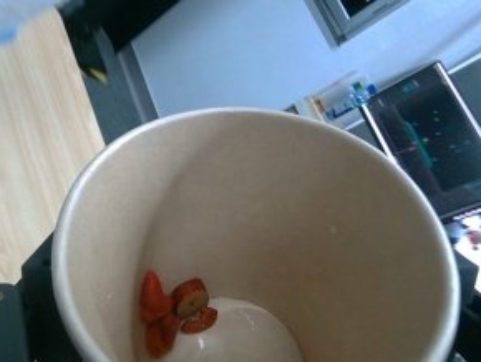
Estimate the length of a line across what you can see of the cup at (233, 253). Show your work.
True span: about 7.6 cm
Edge pixels: (52, 253), (451, 253)
Apparent span = 451 - 52 = 399 px
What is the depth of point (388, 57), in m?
1.291
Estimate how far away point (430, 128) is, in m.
1.527
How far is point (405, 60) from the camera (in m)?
1.385
